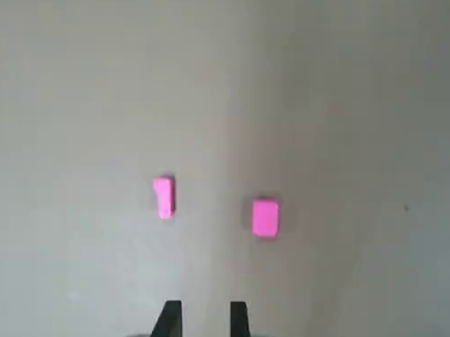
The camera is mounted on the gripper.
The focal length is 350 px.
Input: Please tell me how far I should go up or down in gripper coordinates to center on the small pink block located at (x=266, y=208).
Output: The up/down move of the end effector in its own frame that lines it up with the small pink block located at (x=266, y=208) is 1.1 inches up.
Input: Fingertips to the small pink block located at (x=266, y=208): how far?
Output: About 7.3 inches from the small pink block located at (x=266, y=208).
